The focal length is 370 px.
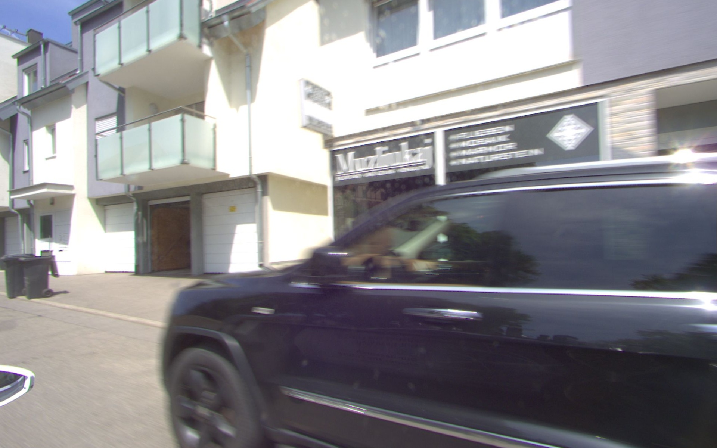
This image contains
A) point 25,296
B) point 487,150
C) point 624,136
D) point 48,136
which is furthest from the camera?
point 48,136

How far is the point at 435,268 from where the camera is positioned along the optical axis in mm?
3270

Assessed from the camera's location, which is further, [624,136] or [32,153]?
[32,153]

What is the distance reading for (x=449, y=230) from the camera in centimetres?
313

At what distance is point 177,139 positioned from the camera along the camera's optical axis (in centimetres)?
846

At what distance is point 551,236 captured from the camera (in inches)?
65.8

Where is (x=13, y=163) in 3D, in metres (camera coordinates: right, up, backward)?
(-14.16, 2.66, -15.03)

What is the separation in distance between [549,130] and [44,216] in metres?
16.6

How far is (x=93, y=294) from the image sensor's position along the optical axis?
8332 millimetres

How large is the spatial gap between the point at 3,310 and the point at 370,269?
8.36 m

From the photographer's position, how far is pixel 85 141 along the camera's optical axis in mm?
12547

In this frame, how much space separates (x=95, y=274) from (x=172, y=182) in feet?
14.8

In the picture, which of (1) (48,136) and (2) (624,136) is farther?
(1) (48,136)

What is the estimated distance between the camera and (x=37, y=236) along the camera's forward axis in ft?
43.9

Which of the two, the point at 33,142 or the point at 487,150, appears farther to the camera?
the point at 33,142

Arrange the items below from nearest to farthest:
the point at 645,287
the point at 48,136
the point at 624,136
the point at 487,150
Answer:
the point at 645,287
the point at 624,136
the point at 487,150
the point at 48,136

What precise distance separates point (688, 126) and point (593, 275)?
4.19 metres

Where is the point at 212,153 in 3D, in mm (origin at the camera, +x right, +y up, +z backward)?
(-3598, 1833, -9017)

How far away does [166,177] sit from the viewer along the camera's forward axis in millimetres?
9923

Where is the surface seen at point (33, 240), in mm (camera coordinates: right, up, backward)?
(-13528, -393, -15237)

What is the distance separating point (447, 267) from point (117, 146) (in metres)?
9.87

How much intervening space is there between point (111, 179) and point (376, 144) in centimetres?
770

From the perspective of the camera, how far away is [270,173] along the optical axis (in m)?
9.16
